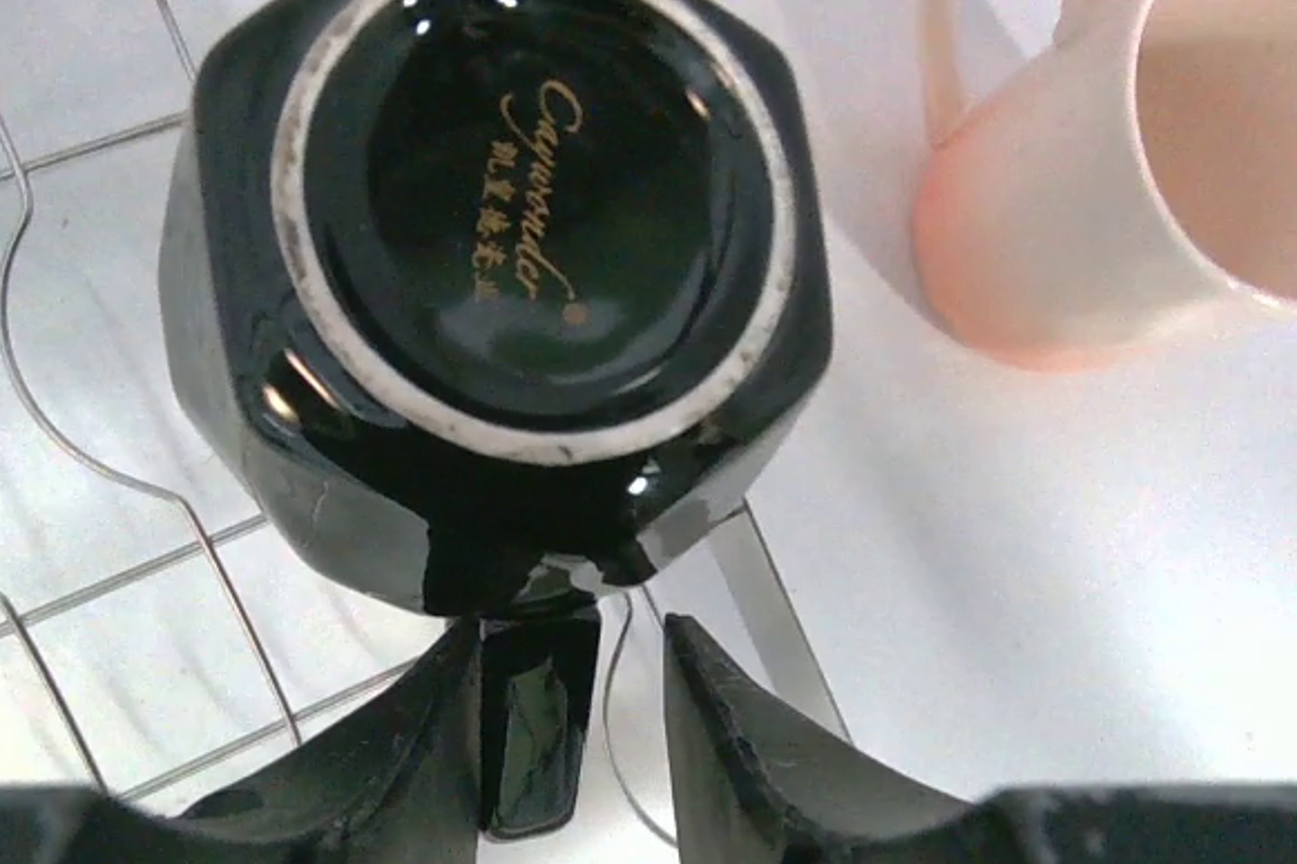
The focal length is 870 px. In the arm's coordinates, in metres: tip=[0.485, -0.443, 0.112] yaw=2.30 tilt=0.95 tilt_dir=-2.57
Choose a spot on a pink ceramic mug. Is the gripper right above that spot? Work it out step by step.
Pink ceramic mug: at (1106, 213)
Spot straight below the gripper: (576, 636)
Gap right in the picture ≈ 0.121 m
Gap up in the picture ≈ 0.089 m
Picture right, in the arm's axes = (cos(yaw), sin(yaw)) = (cos(2.30), sin(2.30)) = (-0.666, 0.746)
Picture up, in the arm's axes = (-sin(yaw), cos(yaw)) = (-0.746, -0.666)
Move = gap right * picture right + gap up * picture up = 0.121 * (-0.666, 0.746) + 0.089 * (-0.746, -0.666) = (-0.147, 0.031) m
New position = tip + move = (0.485, -0.443) + (-0.147, 0.031) = (0.338, -0.412) m
Length of the move = sqrt((-0.147)^2 + 0.031^2) = 0.150 m
Lined up (within 0.02 m)? 0.150 >= 0.02, so no
